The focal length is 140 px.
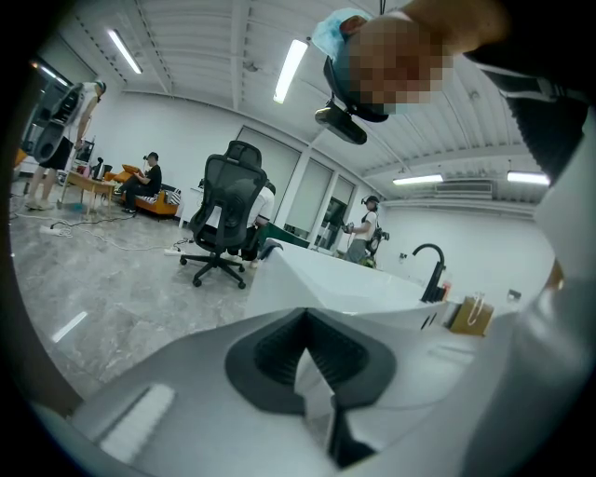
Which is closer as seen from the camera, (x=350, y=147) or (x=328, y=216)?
(x=350, y=147)

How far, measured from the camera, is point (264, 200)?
43.55 inches

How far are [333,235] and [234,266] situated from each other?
293.1 centimetres

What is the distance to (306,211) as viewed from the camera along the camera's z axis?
3.367 metres

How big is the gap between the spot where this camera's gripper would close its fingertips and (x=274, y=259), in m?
0.438

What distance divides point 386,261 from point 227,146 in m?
4.889

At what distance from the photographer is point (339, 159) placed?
10.272 feet

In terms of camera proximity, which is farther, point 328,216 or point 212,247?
point 328,216

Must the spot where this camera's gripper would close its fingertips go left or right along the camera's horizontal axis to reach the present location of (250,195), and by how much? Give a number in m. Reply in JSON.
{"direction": "left", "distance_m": 0.362}

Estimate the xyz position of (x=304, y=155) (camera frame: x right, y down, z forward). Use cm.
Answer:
(8.8, -196.4, 300.7)

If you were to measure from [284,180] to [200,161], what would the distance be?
1849 mm

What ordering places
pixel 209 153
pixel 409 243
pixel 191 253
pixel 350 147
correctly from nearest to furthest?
pixel 191 253
pixel 209 153
pixel 350 147
pixel 409 243

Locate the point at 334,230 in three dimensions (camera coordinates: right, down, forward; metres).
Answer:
(0.954, -0.224, 3.812)

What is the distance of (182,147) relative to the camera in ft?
6.799

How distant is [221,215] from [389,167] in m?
3.397

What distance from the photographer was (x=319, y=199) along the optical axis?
3.437 metres

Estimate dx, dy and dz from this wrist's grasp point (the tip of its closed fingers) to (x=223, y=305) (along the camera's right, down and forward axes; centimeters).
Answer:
(-53.0, 39.7, 71.7)

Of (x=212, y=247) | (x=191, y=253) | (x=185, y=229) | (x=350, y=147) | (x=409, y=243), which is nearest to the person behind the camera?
(x=212, y=247)

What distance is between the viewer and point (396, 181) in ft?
8.662

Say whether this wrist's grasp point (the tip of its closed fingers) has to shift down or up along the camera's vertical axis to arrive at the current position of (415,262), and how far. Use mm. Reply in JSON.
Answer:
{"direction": "down", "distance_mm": 531}

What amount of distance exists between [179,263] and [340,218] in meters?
3.534

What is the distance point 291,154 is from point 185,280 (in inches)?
125.92

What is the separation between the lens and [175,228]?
6.044 ft

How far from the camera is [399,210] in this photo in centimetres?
366.3

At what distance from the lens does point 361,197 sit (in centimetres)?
374.5

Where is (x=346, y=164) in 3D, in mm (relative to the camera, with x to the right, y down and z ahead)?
(1181, -1887, 3223)

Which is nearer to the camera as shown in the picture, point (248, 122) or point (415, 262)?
point (248, 122)
